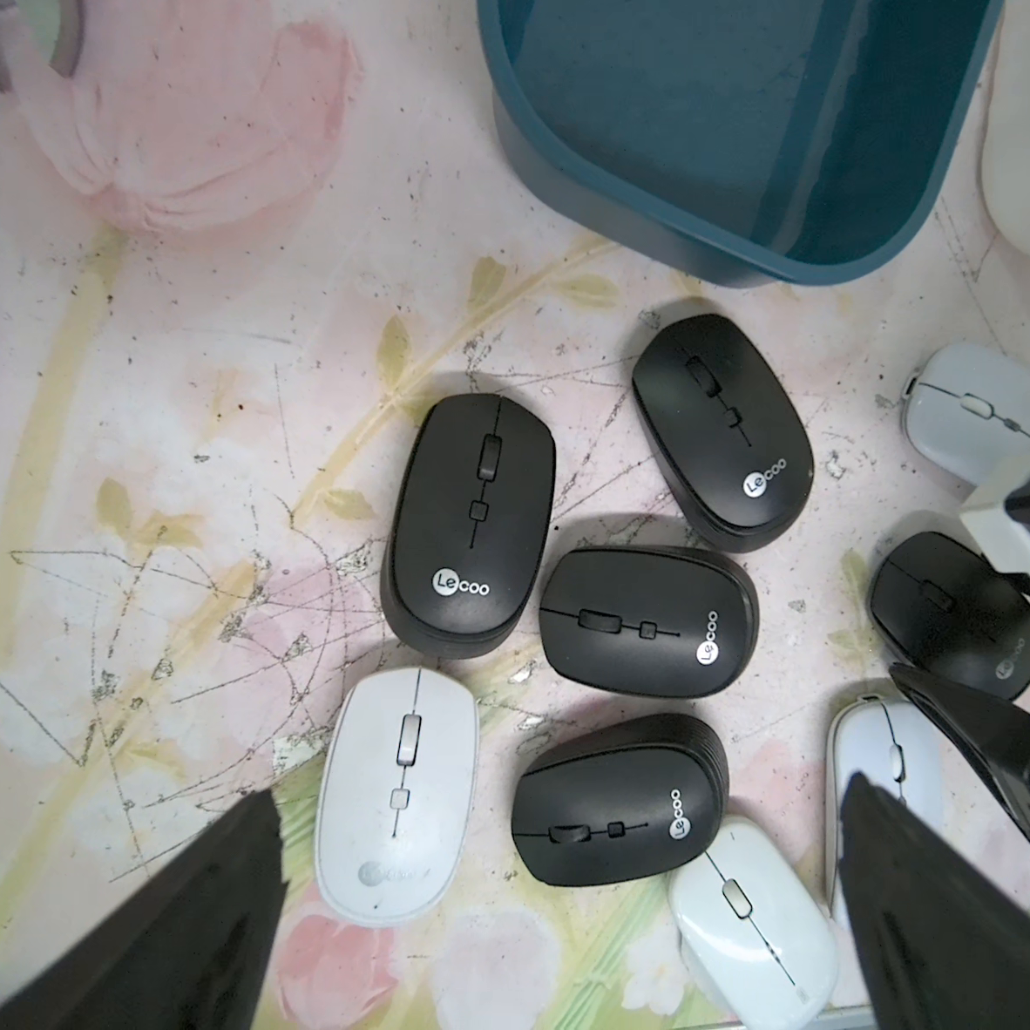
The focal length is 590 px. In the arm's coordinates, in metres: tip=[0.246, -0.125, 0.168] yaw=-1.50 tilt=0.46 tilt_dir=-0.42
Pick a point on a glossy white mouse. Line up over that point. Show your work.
Glossy white mouse: pixel (985, 410)
Spot straight below the gripper: (486, 614)
Error right in the picture ≈ 0.227 m
Error up in the picture ≈ 0.073 m
Picture right, in the arm's axes = (cos(yaw), sin(yaw)) = (cos(-1.50), sin(-1.50)) = (0.071, -0.997)
Picture up, in the arm's axes = (-sin(yaw), cos(yaw)) = (0.997, 0.071)
Move = error right · picture right + error up · picture up = 0.227 · (0.071, -0.997) + 0.073 · (0.997, 0.071) = (0.089, -0.221) m
Goal = tip + move = (0.246, -0.125) + (0.089, -0.221) = (0.335, -0.346) m
Length of the move = √(0.089² + (-0.221)²) = 0.238 m
Lined up before the move (within 0.02 m)? 0.238 ≥ 0.02, so no
